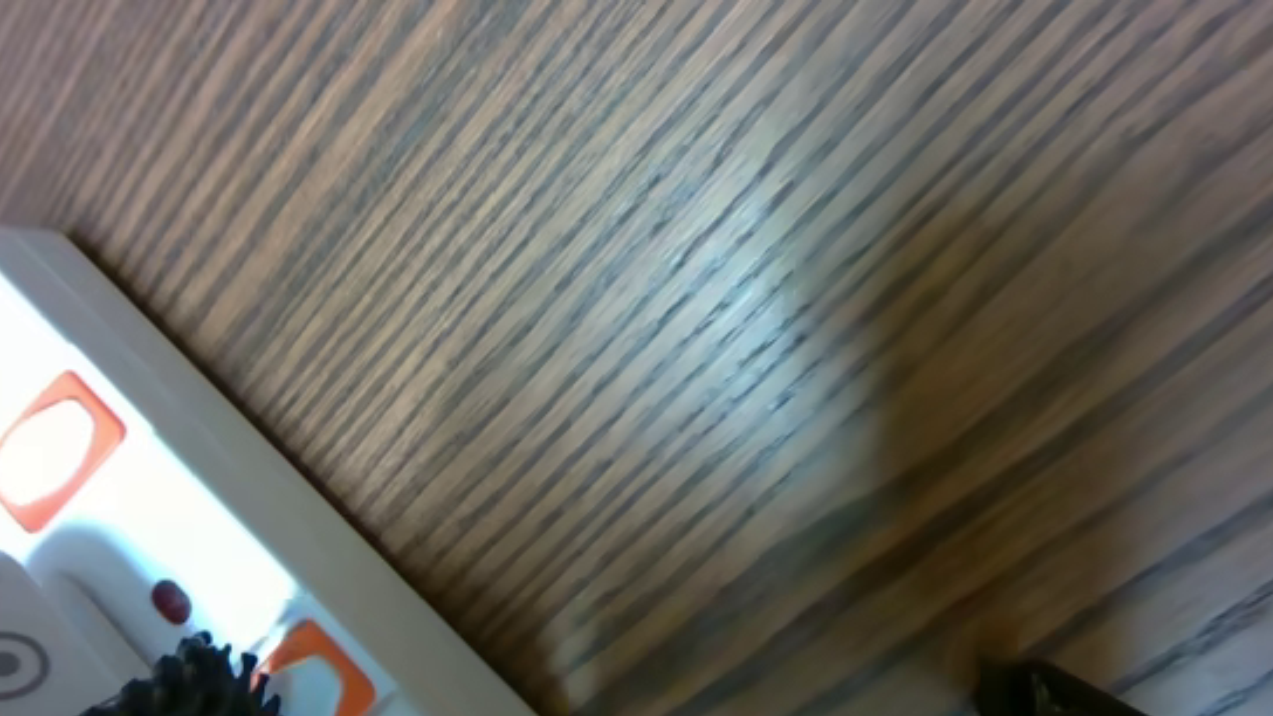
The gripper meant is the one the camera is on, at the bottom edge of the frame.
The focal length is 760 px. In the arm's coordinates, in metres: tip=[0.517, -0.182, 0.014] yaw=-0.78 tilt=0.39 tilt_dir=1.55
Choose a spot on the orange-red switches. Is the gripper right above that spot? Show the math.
Orange-red switches: pixel (50, 450)
Going straight down, the gripper lands at: (669, 635)
Error right in the picture ≈ -0.091 m
Error up in the picture ≈ 0.027 m
Picture right, in the arm's axes = (cos(yaw), sin(yaw)) = (cos(-0.78), sin(-0.78)) = (0.711, -0.703)
Picture up, in the arm's axes = (-sin(yaw), cos(yaw)) = (0.703, 0.711)
Move = error right × picture right + error up × picture up = -0.091 × (0.711, -0.703) + 0.027 × (0.703, 0.711) = (-0.046, 0.083) m
Target = tip + move = (0.517, -0.182) + (-0.046, 0.083) = (0.471, -0.099) m
Length of the move = √((-0.046)² + 0.083²) = 0.095 m
Lined up (within 0.02 m)? 0.095 ≥ 0.02, so no
